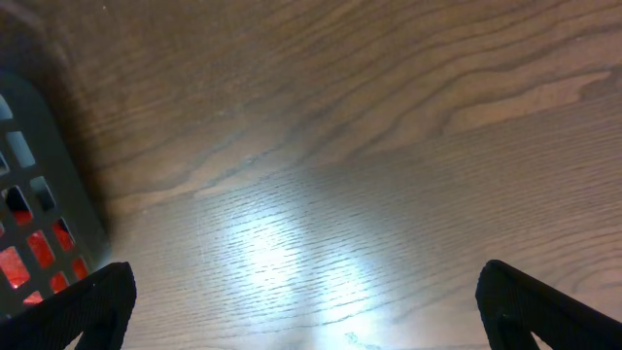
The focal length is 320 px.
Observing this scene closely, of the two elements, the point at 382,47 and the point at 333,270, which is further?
the point at 333,270

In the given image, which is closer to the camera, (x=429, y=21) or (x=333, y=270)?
(x=429, y=21)

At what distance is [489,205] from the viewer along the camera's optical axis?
0.27m

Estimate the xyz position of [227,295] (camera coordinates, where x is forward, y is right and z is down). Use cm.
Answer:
(32.0, -8.2, 12.4)

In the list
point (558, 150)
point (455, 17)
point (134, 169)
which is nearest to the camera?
point (455, 17)

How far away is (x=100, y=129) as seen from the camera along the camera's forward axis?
276 mm

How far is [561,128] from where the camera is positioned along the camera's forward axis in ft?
0.81

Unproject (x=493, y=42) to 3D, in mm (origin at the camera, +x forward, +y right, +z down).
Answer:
(231, 137, -97)

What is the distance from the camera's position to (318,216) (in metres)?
0.28

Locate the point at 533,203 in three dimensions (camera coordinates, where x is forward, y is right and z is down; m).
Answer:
(0.266, 0.192, 0.026)

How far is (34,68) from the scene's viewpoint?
0.866ft

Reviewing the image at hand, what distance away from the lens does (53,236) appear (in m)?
0.24

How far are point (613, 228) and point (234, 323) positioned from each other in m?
0.36

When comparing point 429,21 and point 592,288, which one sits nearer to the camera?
point 429,21

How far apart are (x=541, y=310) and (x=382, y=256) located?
9.22 inches

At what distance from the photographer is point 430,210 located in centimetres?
27.6

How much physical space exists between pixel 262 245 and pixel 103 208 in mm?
157

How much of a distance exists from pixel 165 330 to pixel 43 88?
0.27 metres

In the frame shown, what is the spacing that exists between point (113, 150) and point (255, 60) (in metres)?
0.15

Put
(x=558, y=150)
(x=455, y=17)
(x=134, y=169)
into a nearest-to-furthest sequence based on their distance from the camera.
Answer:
1. (x=455, y=17)
2. (x=558, y=150)
3. (x=134, y=169)

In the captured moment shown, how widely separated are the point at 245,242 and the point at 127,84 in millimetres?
172

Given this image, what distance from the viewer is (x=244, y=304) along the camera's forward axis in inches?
12.70

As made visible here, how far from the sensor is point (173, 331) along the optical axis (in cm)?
34.1
